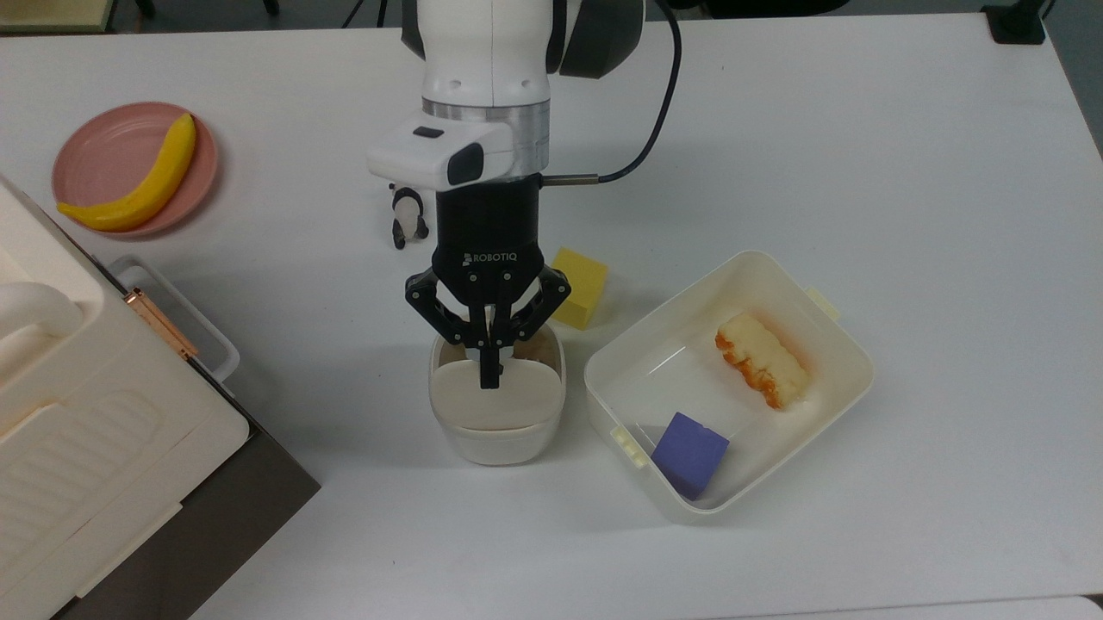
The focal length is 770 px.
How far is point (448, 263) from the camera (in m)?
0.563
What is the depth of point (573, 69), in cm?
59.7
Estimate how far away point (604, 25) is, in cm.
55.9
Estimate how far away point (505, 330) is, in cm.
59.2
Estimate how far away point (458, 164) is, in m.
0.476
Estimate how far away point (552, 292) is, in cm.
58.5
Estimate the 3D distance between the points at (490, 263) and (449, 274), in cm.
3.1
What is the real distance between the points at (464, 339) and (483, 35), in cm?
23.0
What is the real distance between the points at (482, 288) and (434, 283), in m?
0.036
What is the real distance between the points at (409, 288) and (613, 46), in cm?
23.5
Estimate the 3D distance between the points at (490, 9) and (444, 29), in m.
0.033
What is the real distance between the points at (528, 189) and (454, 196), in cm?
5.2
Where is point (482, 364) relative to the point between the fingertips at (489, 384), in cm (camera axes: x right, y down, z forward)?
-0.3, -1.8, -2.1
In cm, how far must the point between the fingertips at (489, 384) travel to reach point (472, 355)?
3.5
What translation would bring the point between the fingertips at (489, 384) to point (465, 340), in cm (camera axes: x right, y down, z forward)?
-1.6, -3.7, -2.8
